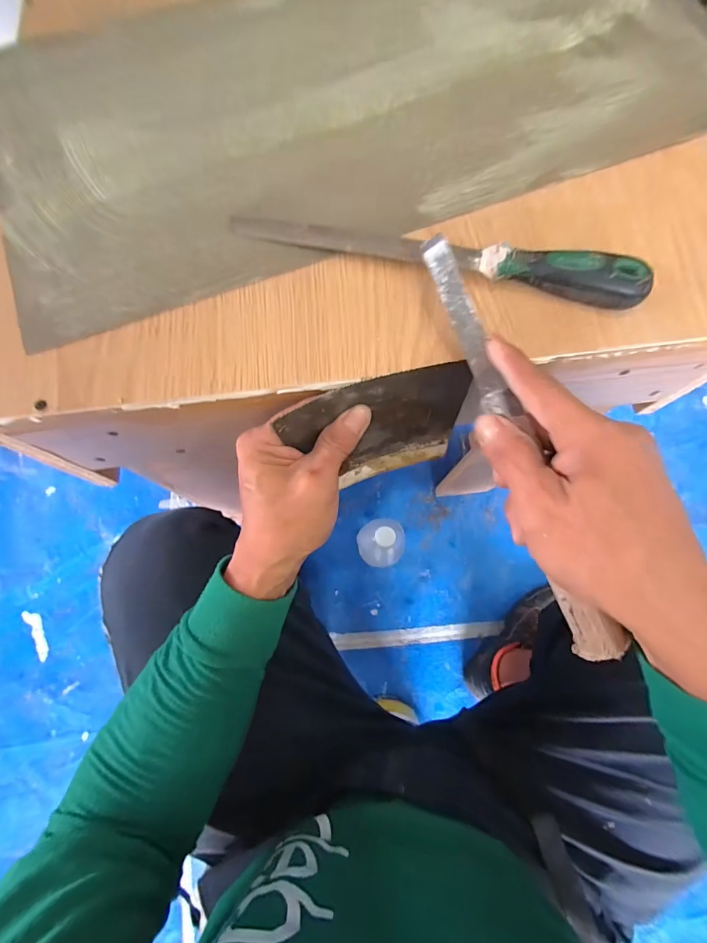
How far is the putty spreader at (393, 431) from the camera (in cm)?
30.9
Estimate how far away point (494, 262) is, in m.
0.28
